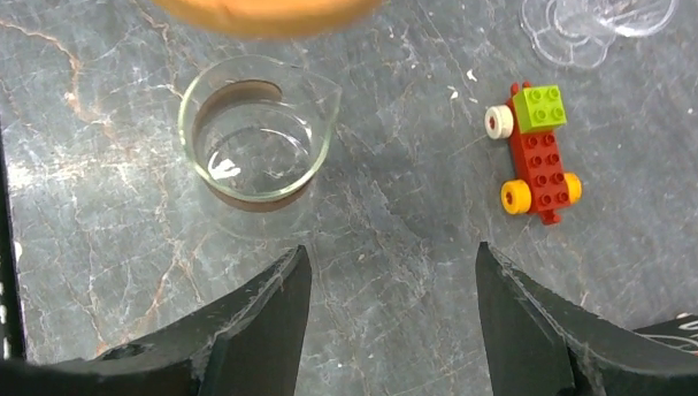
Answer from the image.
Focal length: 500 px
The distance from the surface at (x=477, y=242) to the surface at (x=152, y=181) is 24.9 centimeters.
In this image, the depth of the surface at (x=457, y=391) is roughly 37.2 centimeters.
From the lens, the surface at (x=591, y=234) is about 41.4 centimeters away.
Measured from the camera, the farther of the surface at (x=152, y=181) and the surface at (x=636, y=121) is the surface at (x=636, y=121).
